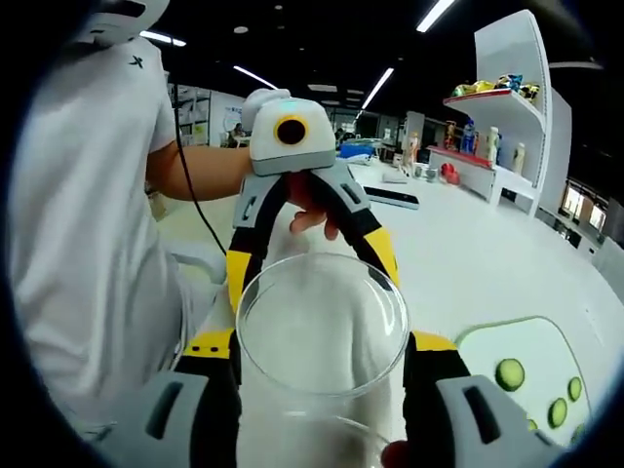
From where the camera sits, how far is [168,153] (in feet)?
0.805

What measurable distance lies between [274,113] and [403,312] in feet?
0.568

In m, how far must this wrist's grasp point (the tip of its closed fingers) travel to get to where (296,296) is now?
0.035

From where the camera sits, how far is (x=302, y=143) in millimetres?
162

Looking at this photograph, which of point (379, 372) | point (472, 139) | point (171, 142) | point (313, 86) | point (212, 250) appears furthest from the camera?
point (313, 86)

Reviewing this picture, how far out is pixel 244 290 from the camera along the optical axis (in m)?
0.127

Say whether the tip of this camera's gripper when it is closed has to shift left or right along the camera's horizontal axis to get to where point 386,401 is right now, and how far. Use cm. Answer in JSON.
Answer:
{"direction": "right", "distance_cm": 2.9}

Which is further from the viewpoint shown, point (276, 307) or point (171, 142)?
point (171, 142)

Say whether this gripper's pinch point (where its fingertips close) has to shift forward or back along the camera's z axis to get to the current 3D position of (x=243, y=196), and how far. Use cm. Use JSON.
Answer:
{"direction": "forward", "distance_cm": 4.3}

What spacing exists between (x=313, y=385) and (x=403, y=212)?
375mm

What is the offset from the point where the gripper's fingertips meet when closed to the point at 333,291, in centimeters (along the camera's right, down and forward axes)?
(-0.3, -1.5, 1.9)

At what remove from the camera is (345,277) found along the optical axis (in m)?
0.148

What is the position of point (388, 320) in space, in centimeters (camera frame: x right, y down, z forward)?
(4.2, 5.4, 12.0)

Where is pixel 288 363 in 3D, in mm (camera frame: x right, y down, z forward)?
(-20, 75, 104)

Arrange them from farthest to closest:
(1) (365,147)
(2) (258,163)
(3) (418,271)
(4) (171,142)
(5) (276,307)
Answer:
(1) (365,147) > (4) (171,142) > (3) (418,271) > (2) (258,163) > (5) (276,307)

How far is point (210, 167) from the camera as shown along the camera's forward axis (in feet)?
0.840

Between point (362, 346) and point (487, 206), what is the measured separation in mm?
783

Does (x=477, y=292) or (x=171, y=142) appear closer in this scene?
(x=477, y=292)

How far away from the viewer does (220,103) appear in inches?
174.87

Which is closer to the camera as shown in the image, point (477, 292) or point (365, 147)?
point (477, 292)

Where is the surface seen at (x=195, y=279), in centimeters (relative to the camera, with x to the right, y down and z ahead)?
(-23.3, 8.0, 32.3)

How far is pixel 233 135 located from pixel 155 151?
19.586ft

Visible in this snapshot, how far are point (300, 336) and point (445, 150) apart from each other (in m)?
1.209

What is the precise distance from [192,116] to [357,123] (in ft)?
15.468

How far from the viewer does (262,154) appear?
0.535 feet

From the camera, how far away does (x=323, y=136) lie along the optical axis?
6.36 inches

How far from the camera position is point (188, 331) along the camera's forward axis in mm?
214
